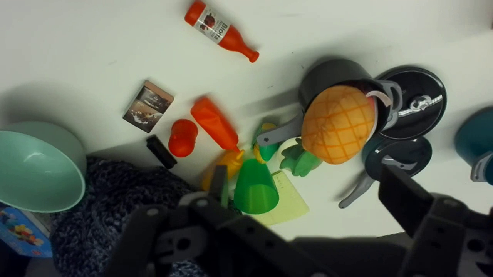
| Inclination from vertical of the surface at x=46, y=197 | 22° |
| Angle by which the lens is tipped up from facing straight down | 36° |
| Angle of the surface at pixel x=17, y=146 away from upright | 56° |
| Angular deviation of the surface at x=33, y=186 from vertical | 27° |
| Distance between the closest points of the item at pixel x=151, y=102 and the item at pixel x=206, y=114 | 3.2 centimeters |
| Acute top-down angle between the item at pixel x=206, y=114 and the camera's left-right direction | 56° |
